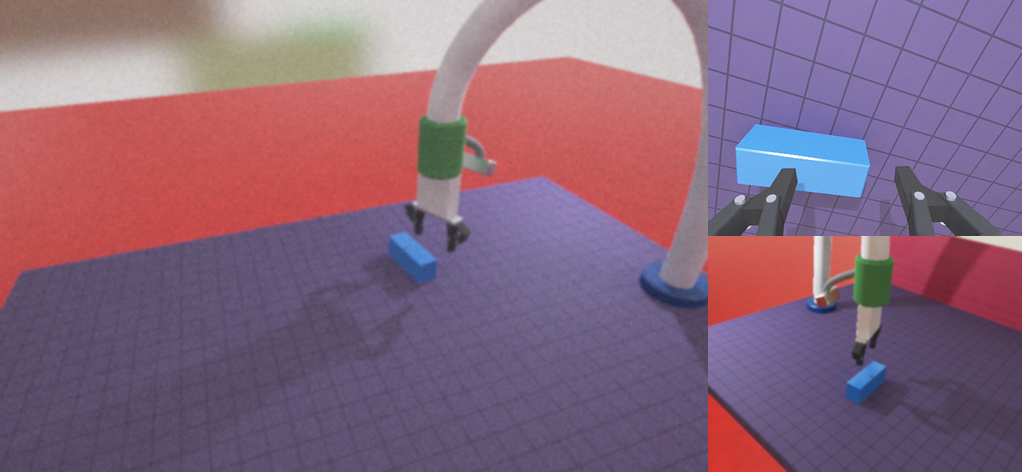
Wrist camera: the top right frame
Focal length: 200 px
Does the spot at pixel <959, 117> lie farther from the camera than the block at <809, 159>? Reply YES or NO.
YES.

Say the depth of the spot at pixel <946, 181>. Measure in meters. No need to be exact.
I'd say 0.21 m.

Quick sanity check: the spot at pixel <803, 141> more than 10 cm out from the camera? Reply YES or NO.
YES.

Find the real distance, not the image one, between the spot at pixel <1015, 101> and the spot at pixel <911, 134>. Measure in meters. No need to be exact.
Around 0.09 m.

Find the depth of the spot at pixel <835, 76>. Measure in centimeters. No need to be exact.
15 cm from the camera.

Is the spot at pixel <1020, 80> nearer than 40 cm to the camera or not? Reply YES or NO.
YES.

